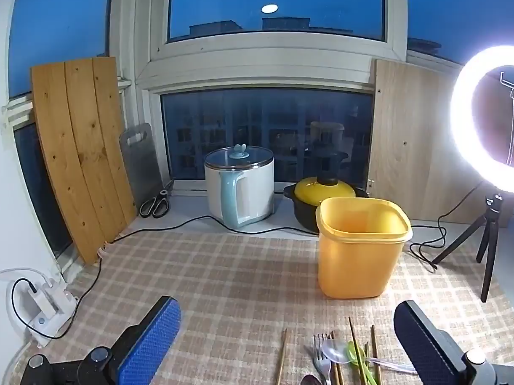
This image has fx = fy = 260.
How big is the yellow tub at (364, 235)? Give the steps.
Real size ≈ 17.1 cm
Edges: (364, 198), (364, 297)
Apparent size = 297 - 198 = 99 px
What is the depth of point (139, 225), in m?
0.61
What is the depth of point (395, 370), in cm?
30.4
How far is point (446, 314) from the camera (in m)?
0.38
